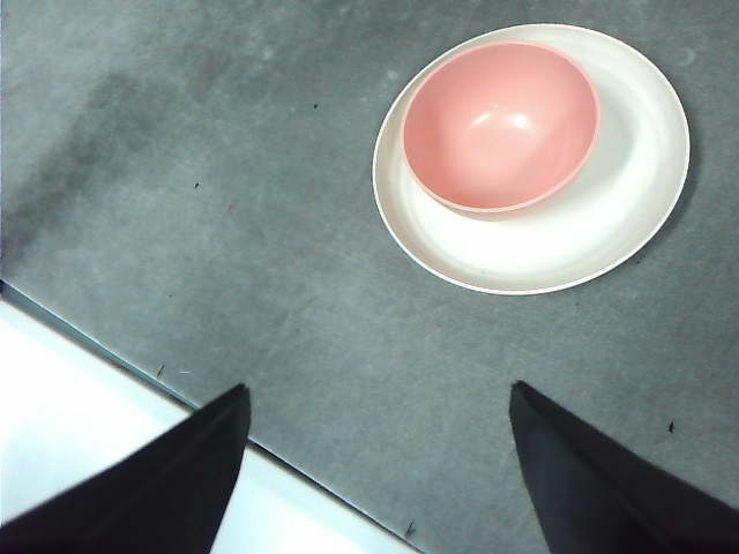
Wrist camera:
<question>What's the distance to the white plate seen at [552, 245] from the camera position in mm?</question>
<answer>350 mm.</answer>
<question>Set the gripper width for the bowl seen at [501, 121]: how wide is it in mm?</question>
<answer>124 mm.</answer>
<question>Across, is the white plate seen at [552, 245] bigger than 480 mm? Return a boolean.</question>
<answer>False</answer>
<question>How far apart are the bowl seen at [501, 121] and the white plate seen at [552, 245] in real space, point to point in mm?</question>
<answer>107 mm.</answer>
<question>Quick one: depth of the bowl seen at [501, 121] in mm?</question>
<answer>393 mm.</answer>
